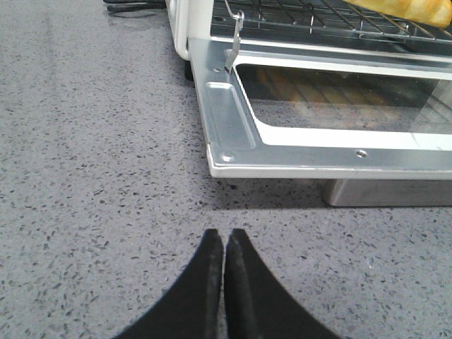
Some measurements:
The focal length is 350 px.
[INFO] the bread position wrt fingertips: 171 millimetres to the right, then 81 millimetres up, then 210 millimetres forward
